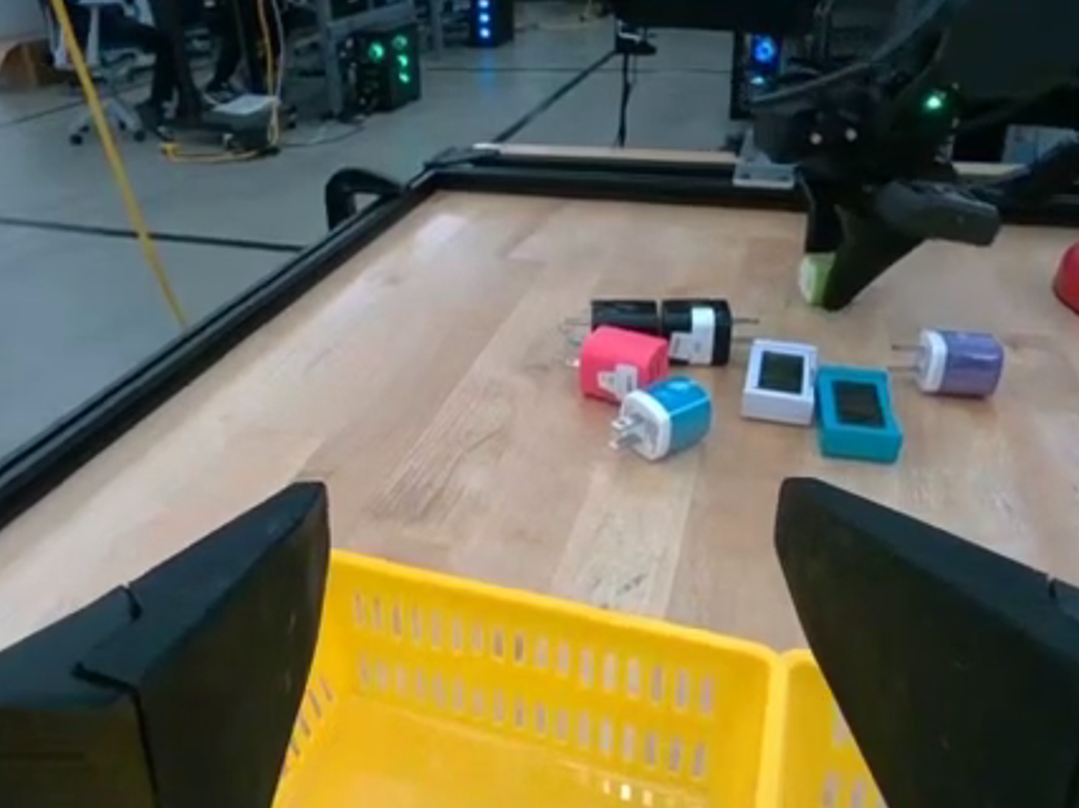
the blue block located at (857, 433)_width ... 0.035 meters
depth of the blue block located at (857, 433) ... 0.385 meters
